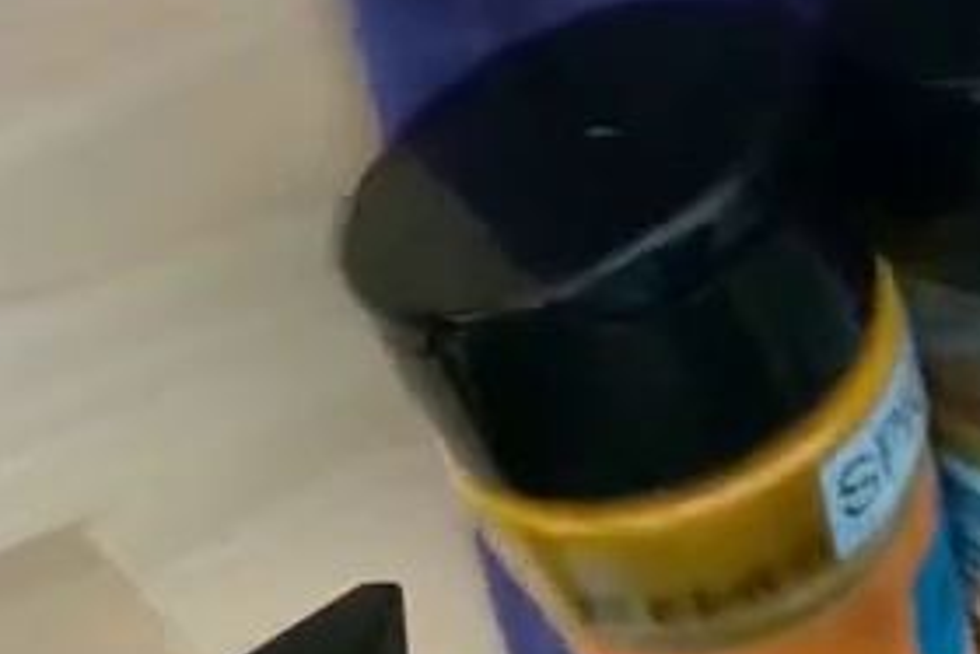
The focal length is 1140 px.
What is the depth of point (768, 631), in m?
0.105
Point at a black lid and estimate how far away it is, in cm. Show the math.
Pixel: (614, 306)
Edges: (395, 350), (795, 183)
Size in the image = √((795 − 395)² + (350 − 183)²) = 433 px
Actual size ≈ 3.4 cm
Depth = focal length × actual size ÷ size in the image = 1140 × 3.4 ÷ 433 = 9.0 cm
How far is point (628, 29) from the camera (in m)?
0.105
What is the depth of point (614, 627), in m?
0.107
